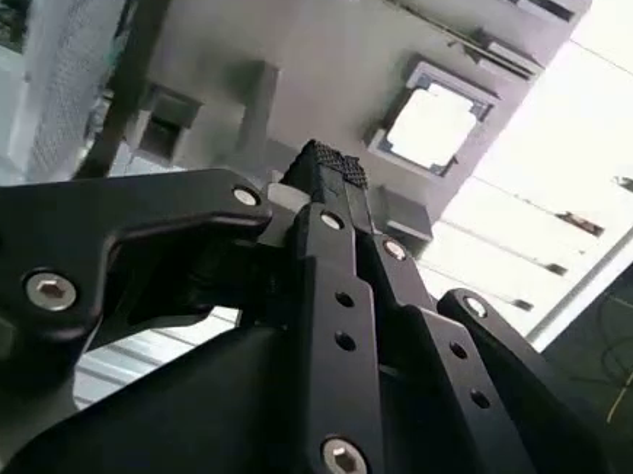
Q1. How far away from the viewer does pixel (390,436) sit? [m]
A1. 0.083 m

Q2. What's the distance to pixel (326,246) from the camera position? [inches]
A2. 4.4 in

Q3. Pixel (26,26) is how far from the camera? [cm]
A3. 17.0 cm

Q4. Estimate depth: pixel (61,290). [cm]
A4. 7.1 cm

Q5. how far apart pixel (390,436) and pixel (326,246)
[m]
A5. 0.040 m

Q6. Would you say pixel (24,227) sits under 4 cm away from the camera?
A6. No

